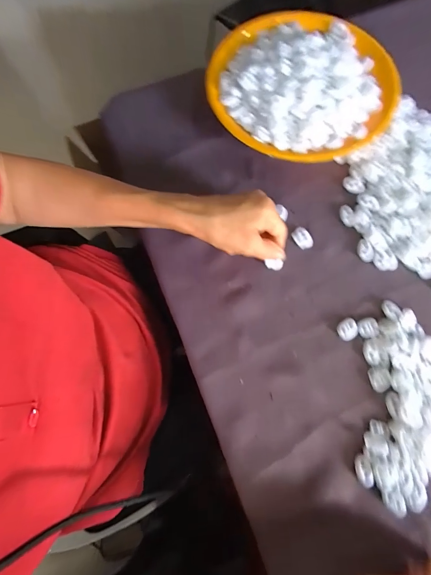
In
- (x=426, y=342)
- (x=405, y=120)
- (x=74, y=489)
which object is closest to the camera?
(x=74, y=489)

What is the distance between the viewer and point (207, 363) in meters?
0.336

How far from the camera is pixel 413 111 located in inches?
15.40

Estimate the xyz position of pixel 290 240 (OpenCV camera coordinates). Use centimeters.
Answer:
(9.3, -5.9, 36.1)

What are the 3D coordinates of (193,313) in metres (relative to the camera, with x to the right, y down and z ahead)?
(-0.022, 0.027, 0.347)

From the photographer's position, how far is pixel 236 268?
0.355m

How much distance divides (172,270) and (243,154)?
0.184 meters

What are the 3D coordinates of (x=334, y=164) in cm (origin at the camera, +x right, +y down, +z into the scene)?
(15.7, -16.1, 37.8)

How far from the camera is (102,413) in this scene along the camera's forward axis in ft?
1.035

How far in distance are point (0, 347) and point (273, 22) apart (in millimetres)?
511

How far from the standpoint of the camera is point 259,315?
0.343m

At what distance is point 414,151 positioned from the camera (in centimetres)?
36.5

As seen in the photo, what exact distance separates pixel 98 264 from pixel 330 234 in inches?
11.63

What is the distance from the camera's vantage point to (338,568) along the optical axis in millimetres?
273

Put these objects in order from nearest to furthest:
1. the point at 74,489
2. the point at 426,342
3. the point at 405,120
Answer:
the point at 74,489 → the point at 426,342 → the point at 405,120

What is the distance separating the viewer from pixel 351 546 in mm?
278

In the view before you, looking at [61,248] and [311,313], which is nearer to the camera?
[311,313]

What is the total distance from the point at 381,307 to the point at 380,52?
0.351 metres

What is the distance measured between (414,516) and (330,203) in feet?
1.101

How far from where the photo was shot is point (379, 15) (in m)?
0.465

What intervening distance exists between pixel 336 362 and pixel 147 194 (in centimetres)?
26.3

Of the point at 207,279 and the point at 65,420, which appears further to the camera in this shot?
the point at 207,279

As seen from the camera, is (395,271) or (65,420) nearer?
(65,420)
